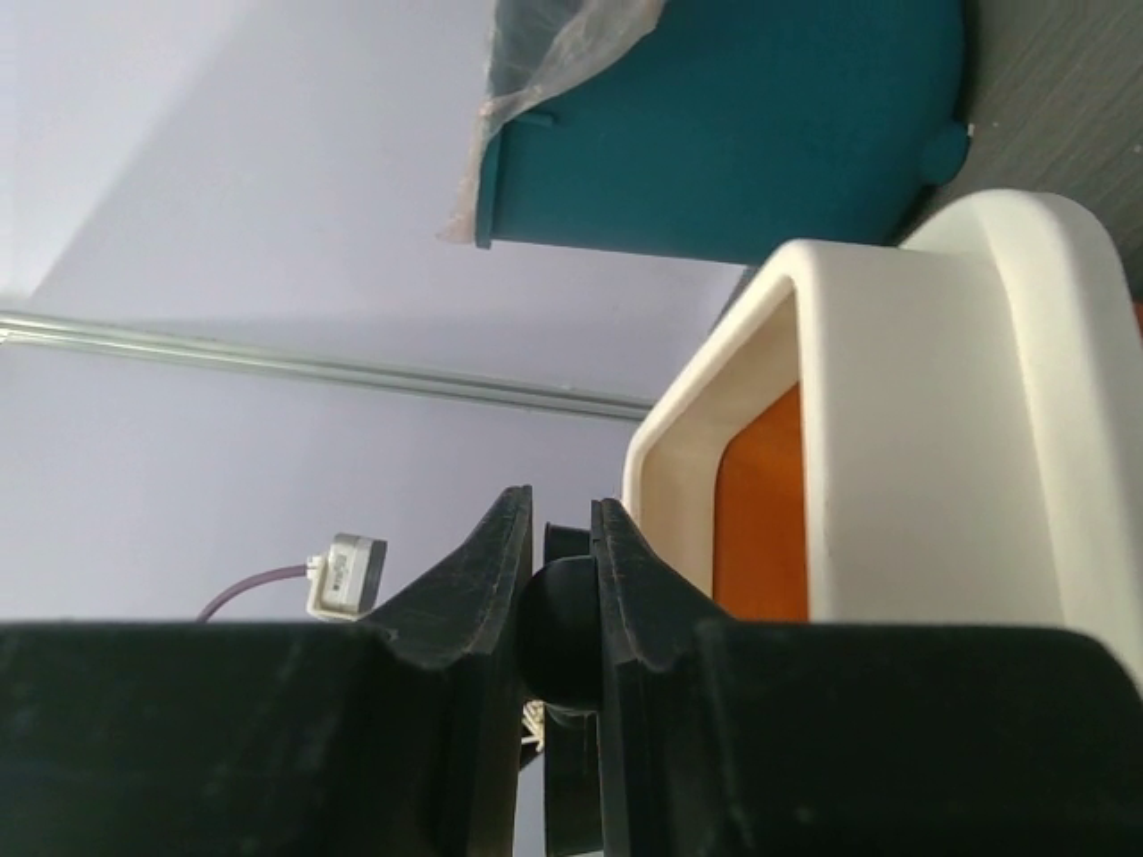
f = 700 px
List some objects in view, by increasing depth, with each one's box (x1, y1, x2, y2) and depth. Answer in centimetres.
white plastic stool: [623, 191, 1143, 684]; 18.8 cm
clear plastic bag: [443, 0, 666, 243]; 33.6 cm
teal trash bin: [475, 0, 968, 264]; 37.7 cm

